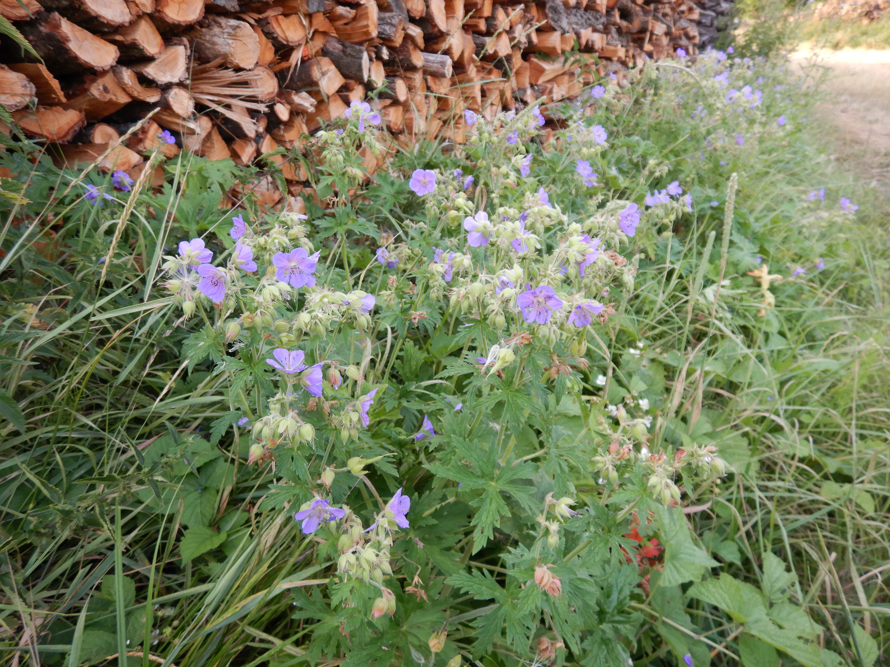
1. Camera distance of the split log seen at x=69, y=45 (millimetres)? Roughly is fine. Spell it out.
Nine hundred ninety-seven millimetres.
